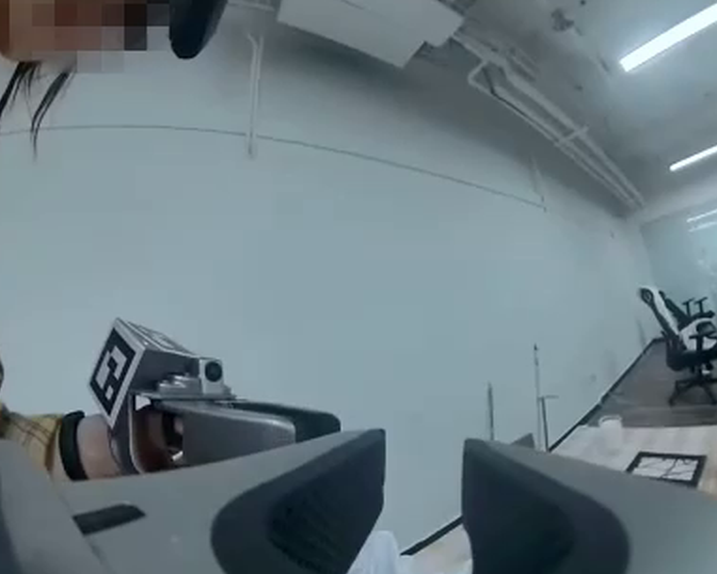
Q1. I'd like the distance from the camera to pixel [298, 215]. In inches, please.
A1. 49.3 inches

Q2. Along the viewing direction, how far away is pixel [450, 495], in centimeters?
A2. 117.8 centimeters

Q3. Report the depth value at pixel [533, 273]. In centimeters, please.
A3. 190.9 centimeters

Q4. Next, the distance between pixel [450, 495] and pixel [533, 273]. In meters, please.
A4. 1.655 meters

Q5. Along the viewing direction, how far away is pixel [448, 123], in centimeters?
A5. 191.2 centimeters

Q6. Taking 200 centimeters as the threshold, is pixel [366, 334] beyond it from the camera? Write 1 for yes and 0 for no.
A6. 0

